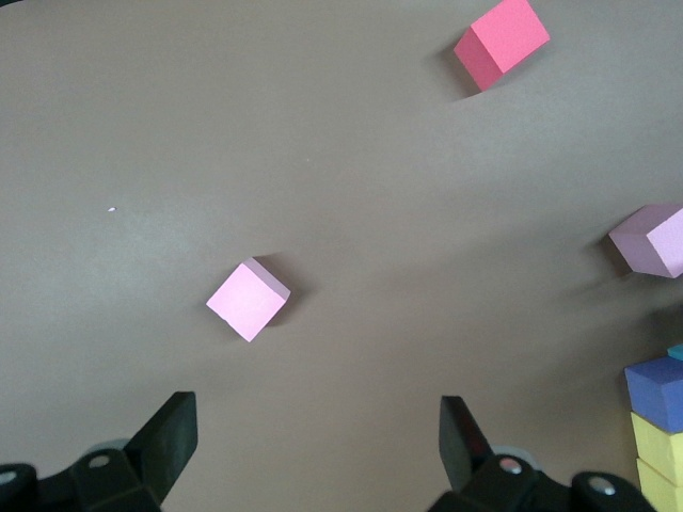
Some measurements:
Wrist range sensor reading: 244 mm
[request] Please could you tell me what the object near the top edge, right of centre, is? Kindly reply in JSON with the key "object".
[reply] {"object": "bright pink block"}
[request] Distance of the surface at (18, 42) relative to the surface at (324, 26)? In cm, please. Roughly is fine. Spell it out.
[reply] thirty-four centimetres
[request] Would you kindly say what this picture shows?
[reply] It shows a robot gripper's view of coloured blocks on a smooth grey surface.
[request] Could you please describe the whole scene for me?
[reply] Several colourful blocks rest on a plain grey surface, including pink, light purple, blue and yellow ones. Some of them are grouped together at the right edge, while others sit apart. Two black gripper fingers reach in from the bottom of the picture.
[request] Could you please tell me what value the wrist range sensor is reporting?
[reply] The wrist range sensor is reporting 244 mm.
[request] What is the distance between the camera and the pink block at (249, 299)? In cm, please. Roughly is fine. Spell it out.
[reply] forty-four centimetres
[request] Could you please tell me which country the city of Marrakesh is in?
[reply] Marrakesh is in Morocco.
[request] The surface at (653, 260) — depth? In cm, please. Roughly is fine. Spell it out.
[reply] forty-six centimetres
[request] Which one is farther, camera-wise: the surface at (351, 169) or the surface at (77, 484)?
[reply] the surface at (351, 169)
